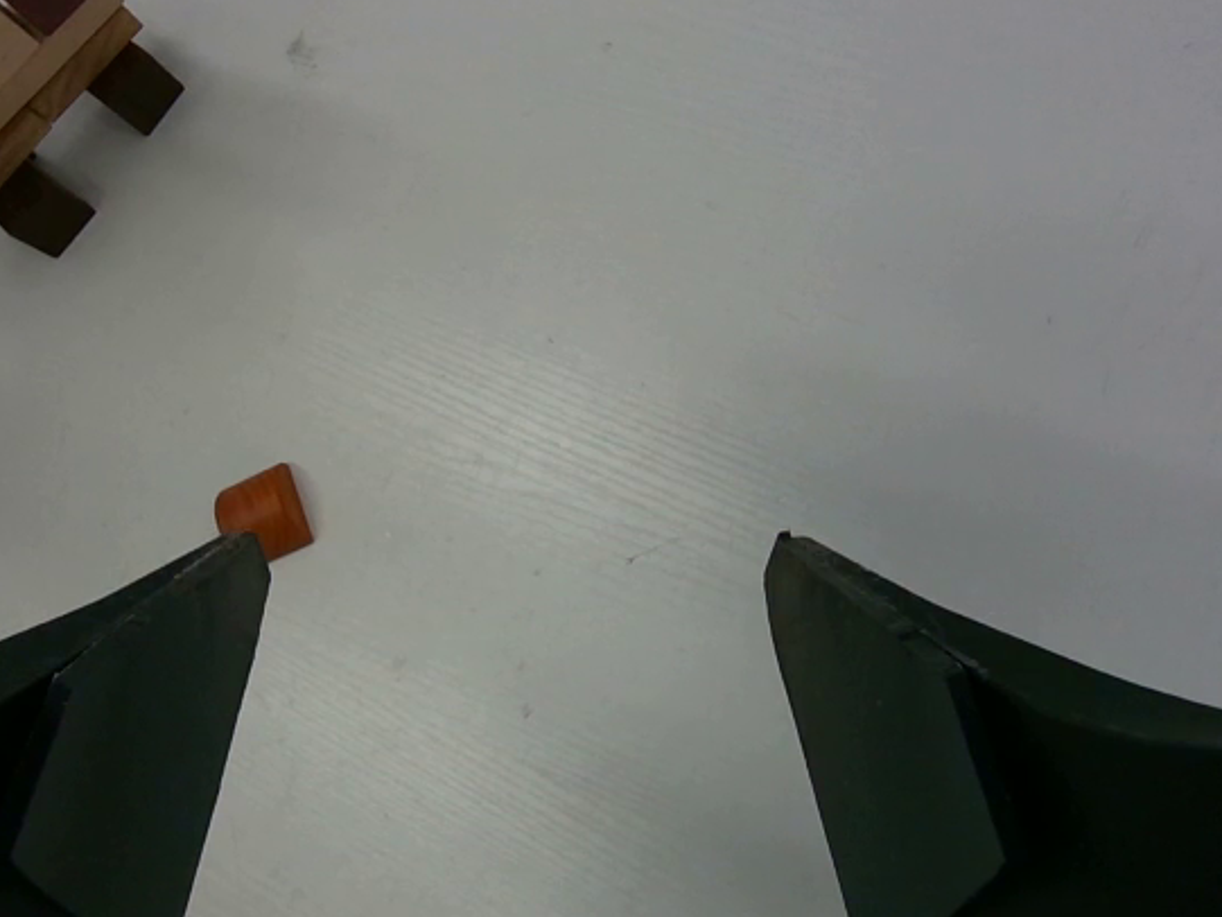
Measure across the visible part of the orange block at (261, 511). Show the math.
True size: about 3.4 cm
Endpoints: (245, 479), (283, 556)
Size in the image = sqrt((283 - 245)^2 + (556 - 479)^2) = 86 px
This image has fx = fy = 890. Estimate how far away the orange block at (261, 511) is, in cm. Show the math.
Depth = focal length * true size / size in the image = 890 * 3.4 / 86 = 35.2 cm
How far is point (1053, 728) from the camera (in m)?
0.07
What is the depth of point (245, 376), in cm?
38.0
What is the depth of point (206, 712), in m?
0.12
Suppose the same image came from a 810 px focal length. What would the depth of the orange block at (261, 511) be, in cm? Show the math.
Depth = focal length * true size / size in the image = 810 * 3.4 / 86 = 32.0 cm
